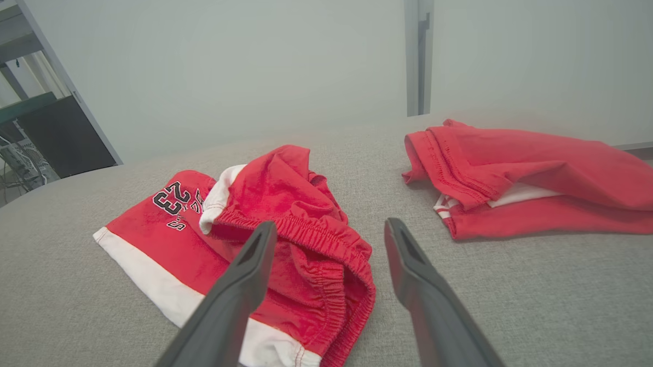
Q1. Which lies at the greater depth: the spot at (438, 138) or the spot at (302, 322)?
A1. the spot at (438, 138)

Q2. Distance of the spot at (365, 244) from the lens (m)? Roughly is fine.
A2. 0.20 metres

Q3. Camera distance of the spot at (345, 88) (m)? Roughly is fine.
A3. 0.77 metres

